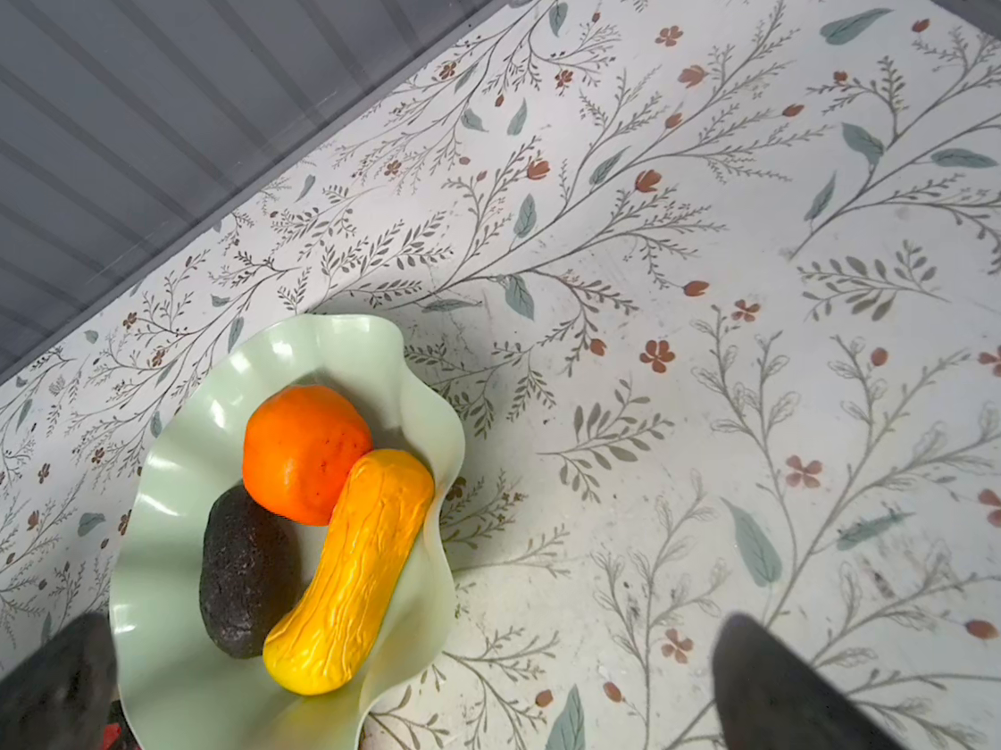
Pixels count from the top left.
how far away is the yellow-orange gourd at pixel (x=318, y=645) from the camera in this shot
28.5 cm
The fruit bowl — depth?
28.5 cm
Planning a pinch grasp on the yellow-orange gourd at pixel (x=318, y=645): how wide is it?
3.8 cm
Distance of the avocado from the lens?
32.4 cm
